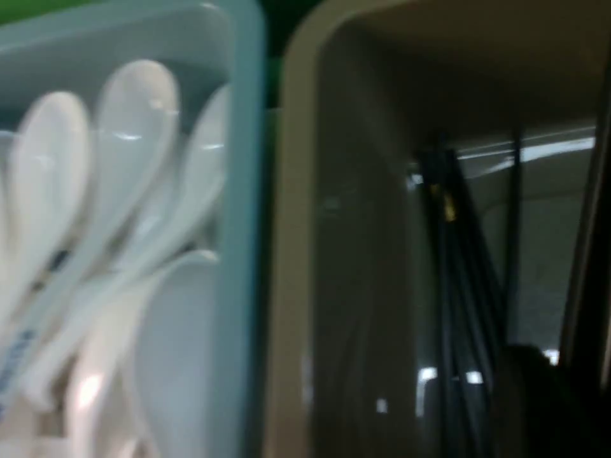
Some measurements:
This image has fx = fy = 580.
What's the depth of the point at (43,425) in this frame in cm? 23.9 cm.
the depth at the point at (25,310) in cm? 23.0 cm.
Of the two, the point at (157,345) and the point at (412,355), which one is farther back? The point at (412,355).
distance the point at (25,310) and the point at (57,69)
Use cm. 11.5 cm.
